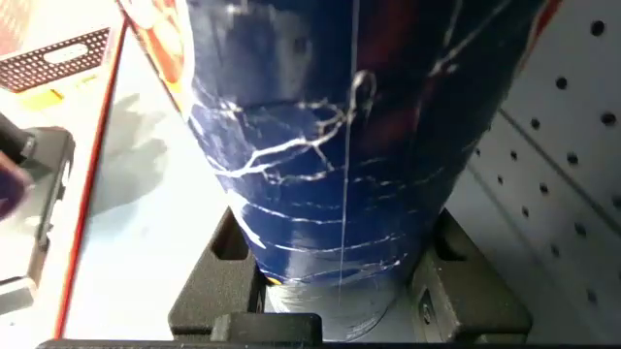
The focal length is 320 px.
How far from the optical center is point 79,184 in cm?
28.1

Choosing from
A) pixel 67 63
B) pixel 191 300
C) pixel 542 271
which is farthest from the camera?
pixel 67 63

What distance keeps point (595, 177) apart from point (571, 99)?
3.5 cm

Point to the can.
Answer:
[339, 145]

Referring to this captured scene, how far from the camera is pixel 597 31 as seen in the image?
0.124m

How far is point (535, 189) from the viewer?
171mm

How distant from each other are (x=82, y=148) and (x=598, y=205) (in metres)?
0.381

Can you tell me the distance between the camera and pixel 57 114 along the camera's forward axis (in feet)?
2.298

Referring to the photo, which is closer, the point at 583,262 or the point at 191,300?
the point at 191,300

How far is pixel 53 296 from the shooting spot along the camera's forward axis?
221 millimetres

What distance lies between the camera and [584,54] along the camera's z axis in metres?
0.129

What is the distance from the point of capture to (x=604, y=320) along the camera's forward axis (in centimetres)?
15.0

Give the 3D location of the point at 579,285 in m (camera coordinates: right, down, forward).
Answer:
(0.134, 0.057, 0.158)

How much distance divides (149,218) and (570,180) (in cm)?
27.5

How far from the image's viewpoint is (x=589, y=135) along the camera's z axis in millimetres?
134

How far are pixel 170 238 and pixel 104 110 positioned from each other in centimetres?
18.9

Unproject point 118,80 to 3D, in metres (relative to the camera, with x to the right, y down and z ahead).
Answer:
(-0.224, -0.107, 0.380)

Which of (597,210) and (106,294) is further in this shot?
(106,294)
